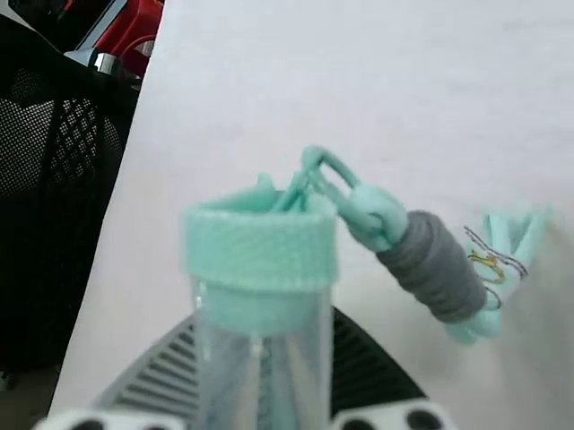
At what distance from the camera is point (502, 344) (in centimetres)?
15.4

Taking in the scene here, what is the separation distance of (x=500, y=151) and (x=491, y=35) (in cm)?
5.1

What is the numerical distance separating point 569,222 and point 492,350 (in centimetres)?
5.5

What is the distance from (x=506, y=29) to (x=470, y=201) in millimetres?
73

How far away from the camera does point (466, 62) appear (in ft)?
0.575

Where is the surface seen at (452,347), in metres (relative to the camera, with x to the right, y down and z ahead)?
(0.067, 0.052, 0.164)

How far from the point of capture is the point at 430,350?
16.9 cm

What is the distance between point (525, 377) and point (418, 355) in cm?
3.9

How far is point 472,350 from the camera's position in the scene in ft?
0.525

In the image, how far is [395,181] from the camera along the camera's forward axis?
18.6 cm

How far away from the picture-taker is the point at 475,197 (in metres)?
0.166

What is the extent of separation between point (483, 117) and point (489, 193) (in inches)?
1.27

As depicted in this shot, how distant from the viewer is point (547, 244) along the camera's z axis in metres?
0.150

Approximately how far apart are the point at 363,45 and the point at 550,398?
173 millimetres

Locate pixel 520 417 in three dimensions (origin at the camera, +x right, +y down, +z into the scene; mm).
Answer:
(85, 72, 147)

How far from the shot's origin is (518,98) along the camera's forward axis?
0.162 m

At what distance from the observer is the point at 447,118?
0.579 ft

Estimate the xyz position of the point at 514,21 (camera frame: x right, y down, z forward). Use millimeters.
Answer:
(94, -81, 167)
